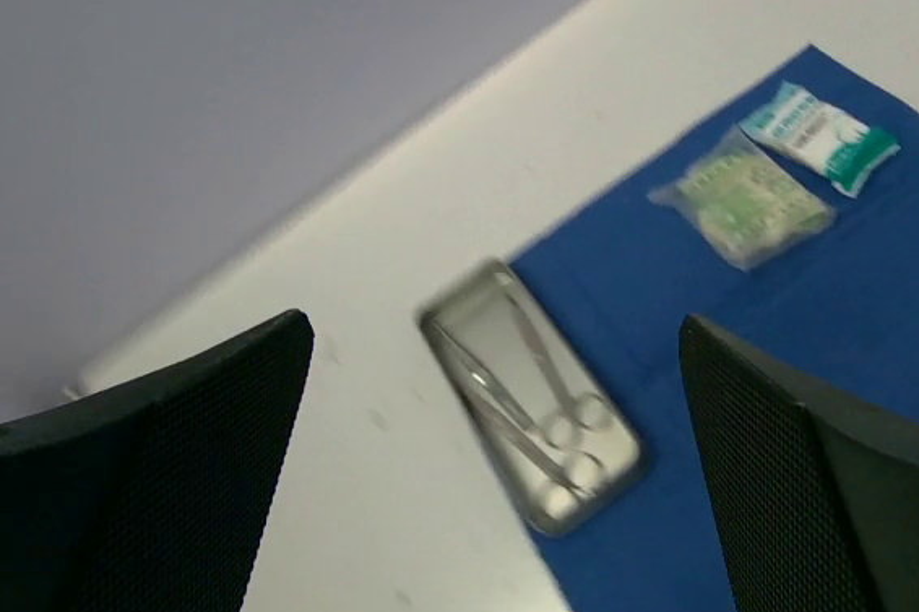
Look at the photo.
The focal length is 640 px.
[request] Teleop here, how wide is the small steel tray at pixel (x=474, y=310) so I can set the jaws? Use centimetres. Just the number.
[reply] 9.3
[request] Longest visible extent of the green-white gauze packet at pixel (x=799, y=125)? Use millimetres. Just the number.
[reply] 96
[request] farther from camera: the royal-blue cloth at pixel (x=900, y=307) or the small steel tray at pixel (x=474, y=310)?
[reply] small steel tray
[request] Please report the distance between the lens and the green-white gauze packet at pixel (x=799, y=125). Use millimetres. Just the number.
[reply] 490
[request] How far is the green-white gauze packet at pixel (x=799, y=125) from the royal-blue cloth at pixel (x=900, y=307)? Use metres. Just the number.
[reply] 0.156
